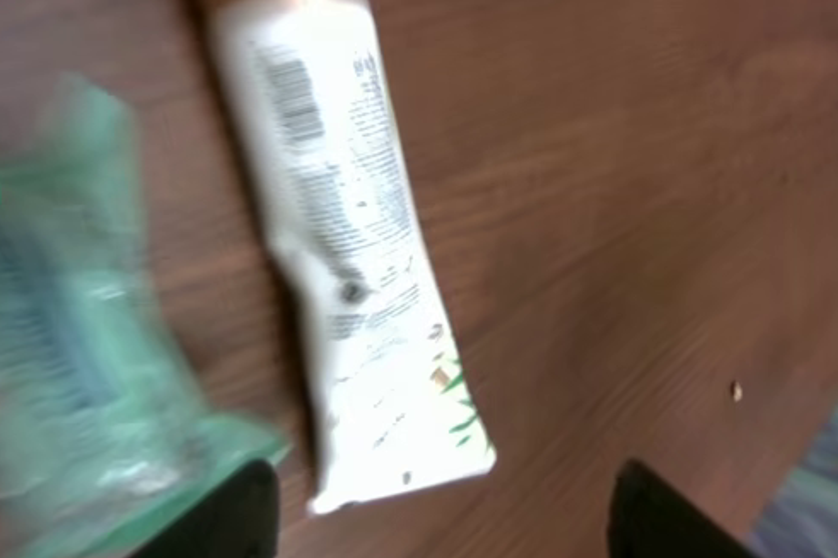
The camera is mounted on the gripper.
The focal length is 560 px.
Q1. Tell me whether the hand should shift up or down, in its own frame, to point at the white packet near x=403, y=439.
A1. down

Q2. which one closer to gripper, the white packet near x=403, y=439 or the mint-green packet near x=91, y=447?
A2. mint-green packet

